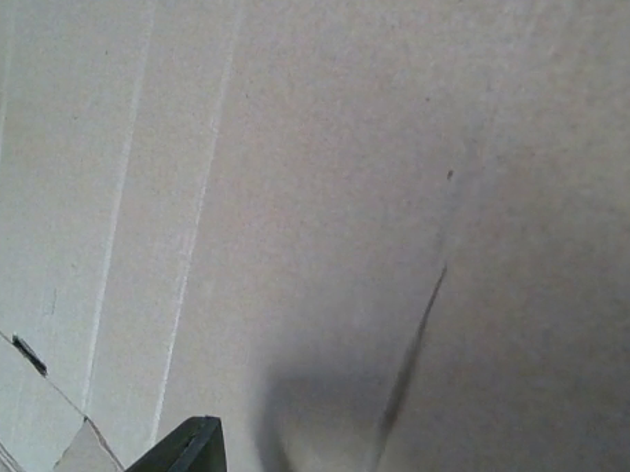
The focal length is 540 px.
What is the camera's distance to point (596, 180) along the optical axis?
9.2cm

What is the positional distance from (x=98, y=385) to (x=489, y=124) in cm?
16.5

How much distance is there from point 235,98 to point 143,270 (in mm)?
65

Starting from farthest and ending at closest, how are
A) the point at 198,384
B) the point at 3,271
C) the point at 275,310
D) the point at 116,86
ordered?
the point at 3,271 → the point at 116,86 → the point at 198,384 → the point at 275,310

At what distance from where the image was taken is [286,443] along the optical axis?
138mm

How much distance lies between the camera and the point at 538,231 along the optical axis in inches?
3.86

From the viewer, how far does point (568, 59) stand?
9.4 cm

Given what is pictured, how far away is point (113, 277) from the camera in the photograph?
0.184 metres

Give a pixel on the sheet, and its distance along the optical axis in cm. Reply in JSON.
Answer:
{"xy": [235, 132], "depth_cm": 14.5}

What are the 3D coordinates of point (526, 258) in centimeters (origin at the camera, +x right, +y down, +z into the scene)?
(4.0, 0.4, 9.9)

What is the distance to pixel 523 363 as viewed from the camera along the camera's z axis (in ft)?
0.327

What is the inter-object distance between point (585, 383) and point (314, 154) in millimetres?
76

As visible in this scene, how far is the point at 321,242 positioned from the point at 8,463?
0.704 ft

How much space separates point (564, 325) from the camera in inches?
3.75

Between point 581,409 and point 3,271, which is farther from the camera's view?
point 3,271

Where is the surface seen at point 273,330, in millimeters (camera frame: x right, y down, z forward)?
(-11, 25, 139)

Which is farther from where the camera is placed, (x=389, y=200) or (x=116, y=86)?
(x=116, y=86)

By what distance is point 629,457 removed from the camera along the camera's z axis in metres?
0.089
